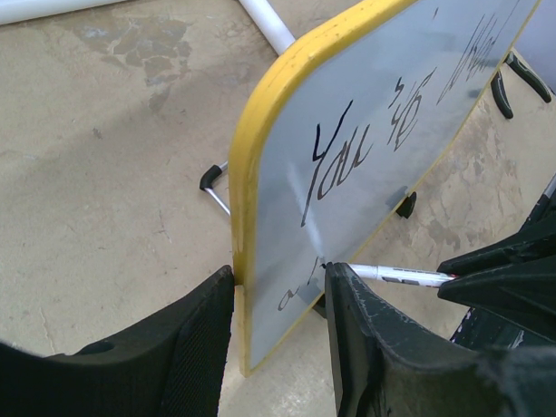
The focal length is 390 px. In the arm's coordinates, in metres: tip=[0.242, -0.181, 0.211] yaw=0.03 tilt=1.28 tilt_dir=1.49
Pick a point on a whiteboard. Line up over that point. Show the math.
Whiteboard: at (364, 98)
Going straight down, the gripper lands at: (273, 279)
Offset right in the picture: about 0.008 m
Offset up in the picture: about 0.045 m
Picture right, in the arm's axes = (cos(yaw), sin(yaw)) = (cos(0.03), sin(0.03)) = (1.000, 0.030)
Picture up, in the arm's axes = (-sin(yaw), cos(yaw)) = (-0.030, 1.000)
Move = offset right * picture right + offset up * picture up = 0.008 * (1.000, 0.030) + 0.045 * (-0.030, 1.000) = (0.007, 0.045) m
Goal = tip + move = (0.242, -0.181) + (0.007, 0.045) = (0.249, -0.136) m
Length of the move = sqrt(0.007^2 + 0.045^2) = 0.046 m
Already lined up (within 0.02 m)? 0.046 >= 0.02, so no
